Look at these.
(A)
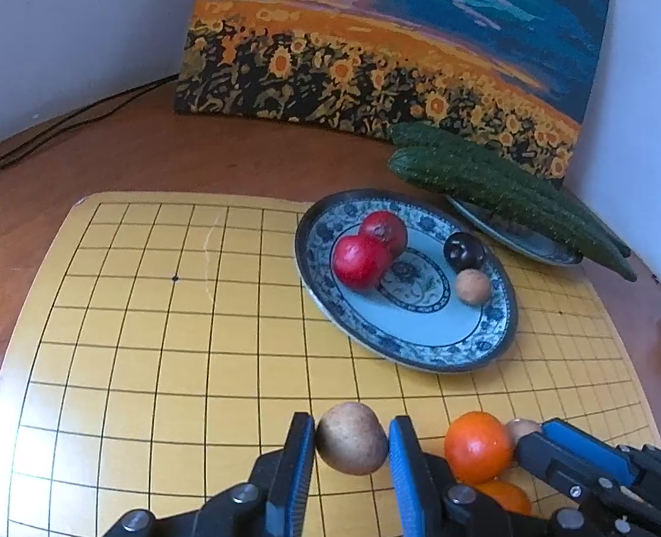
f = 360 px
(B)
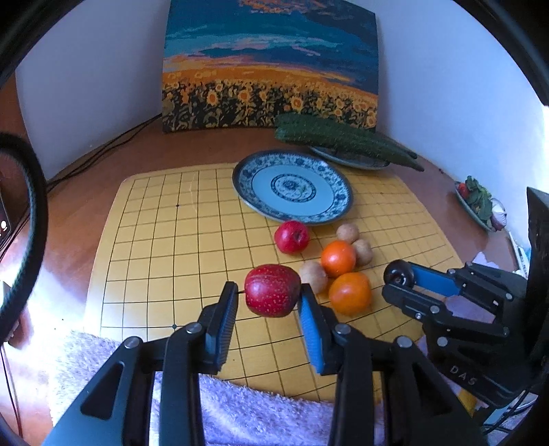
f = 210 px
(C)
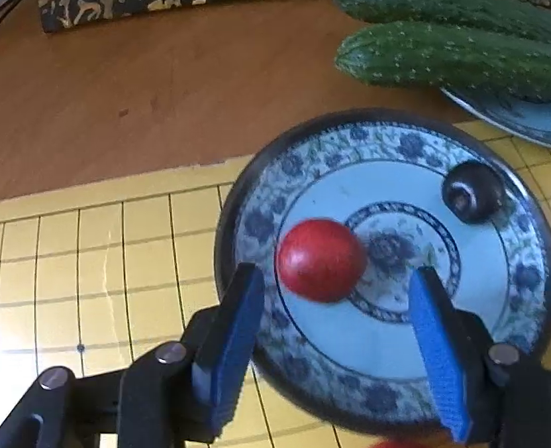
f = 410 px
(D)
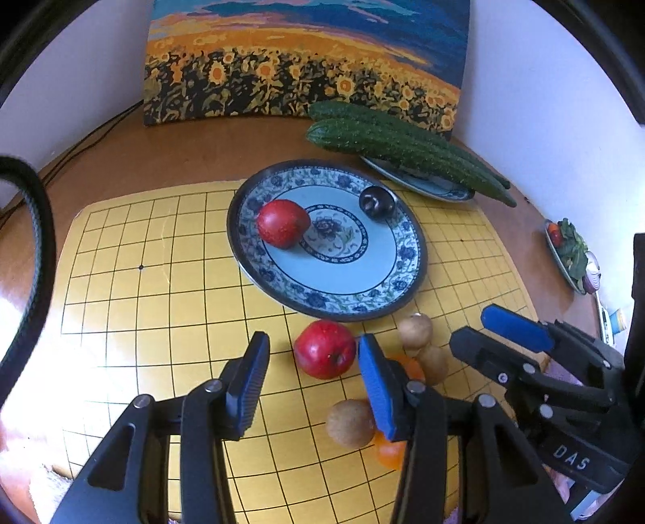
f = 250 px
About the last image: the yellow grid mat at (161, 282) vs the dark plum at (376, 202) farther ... The dark plum.
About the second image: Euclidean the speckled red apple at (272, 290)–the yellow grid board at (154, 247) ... 13.8 centimeters.
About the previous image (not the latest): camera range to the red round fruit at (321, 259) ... 13.8 centimeters.
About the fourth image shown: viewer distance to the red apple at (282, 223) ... 14.1 centimeters.
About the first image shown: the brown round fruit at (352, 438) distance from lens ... 10.6 centimeters.
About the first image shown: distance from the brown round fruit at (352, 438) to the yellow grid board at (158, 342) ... 10.5 centimeters.
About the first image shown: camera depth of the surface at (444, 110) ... 36.9 centimeters.
